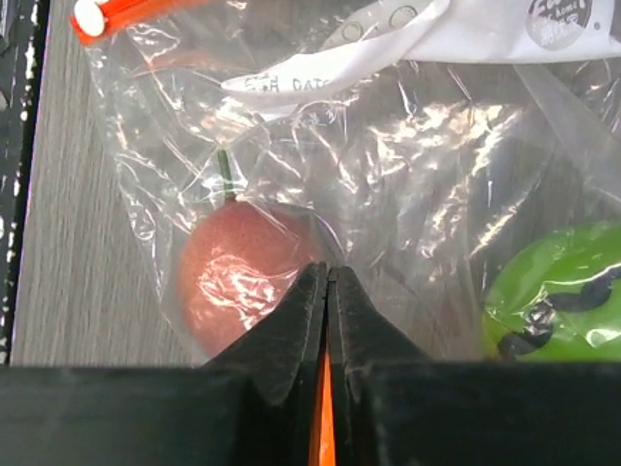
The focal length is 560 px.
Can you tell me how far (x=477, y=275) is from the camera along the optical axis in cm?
23.4

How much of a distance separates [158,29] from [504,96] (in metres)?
0.153

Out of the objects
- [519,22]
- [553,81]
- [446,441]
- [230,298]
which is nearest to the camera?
[446,441]

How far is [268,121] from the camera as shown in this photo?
0.247 m

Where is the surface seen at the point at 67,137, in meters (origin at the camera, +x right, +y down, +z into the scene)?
(-0.118, -0.046, 0.274)

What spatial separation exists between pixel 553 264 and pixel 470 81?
9.6cm

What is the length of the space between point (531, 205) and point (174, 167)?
0.521 ft

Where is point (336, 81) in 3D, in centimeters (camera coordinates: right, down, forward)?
(0.8, -4.6, 16.9)

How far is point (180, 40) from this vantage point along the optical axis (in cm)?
24.9

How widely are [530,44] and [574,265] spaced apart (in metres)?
0.065

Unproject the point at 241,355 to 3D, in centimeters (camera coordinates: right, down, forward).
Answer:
(-1.1, 1.9, 8.8)

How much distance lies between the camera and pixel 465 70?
0.226m

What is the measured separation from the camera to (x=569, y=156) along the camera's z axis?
223mm

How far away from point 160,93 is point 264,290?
0.117 m

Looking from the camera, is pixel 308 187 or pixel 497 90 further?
pixel 308 187

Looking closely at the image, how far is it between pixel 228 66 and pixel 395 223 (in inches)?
3.97

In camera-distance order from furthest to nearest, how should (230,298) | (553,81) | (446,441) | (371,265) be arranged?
(371,265) → (553,81) → (230,298) → (446,441)

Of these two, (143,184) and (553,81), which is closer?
(553,81)

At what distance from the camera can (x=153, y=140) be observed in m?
0.262

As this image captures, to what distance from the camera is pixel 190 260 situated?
21.0 cm

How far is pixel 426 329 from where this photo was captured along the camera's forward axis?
242 mm

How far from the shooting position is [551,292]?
0.521 feet

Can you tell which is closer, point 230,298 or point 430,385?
point 430,385
